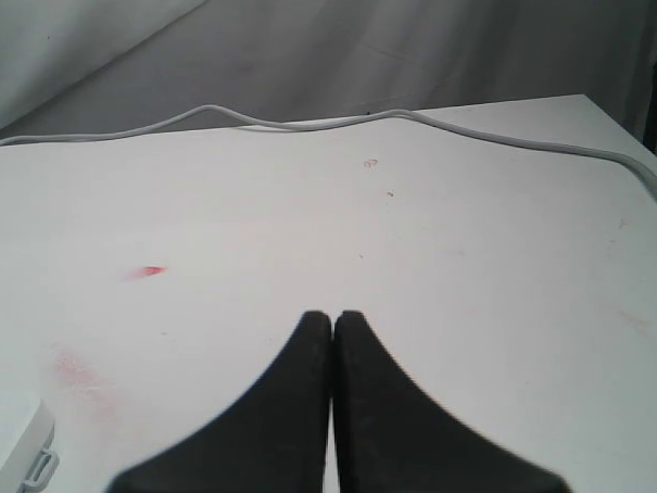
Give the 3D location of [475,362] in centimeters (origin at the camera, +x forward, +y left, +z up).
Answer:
(34.1, -9.2, -7.2)

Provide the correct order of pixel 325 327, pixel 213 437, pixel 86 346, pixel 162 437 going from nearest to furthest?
pixel 213 437 < pixel 325 327 < pixel 162 437 < pixel 86 346

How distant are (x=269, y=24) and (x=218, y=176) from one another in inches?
15.89

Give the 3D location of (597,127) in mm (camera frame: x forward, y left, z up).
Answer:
(584, -292, 129)

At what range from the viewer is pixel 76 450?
0.312 metres

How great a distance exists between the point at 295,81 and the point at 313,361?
34.53 inches

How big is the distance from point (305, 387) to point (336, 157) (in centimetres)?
51.1

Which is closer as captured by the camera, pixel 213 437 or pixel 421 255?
pixel 213 437

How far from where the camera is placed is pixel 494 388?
0.324 metres

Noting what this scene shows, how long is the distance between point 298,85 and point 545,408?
73.3cm

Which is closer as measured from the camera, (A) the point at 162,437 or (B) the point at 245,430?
(B) the point at 245,430

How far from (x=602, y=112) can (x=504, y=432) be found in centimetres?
46.2

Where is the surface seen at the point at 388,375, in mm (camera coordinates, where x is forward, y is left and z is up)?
(87, -10, -21)

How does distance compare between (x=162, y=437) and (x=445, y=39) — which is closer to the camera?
(x=162, y=437)

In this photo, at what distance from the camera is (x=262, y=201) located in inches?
20.37

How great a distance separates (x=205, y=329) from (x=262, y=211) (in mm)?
154

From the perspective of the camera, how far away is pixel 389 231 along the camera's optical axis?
1.514 ft

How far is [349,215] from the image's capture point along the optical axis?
48.6 cm

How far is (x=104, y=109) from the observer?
90.9 centimetres

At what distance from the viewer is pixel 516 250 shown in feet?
1.403

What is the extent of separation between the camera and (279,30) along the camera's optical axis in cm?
86.1

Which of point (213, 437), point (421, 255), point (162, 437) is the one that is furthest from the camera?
point (421, 255)

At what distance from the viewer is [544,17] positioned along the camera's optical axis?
864mm
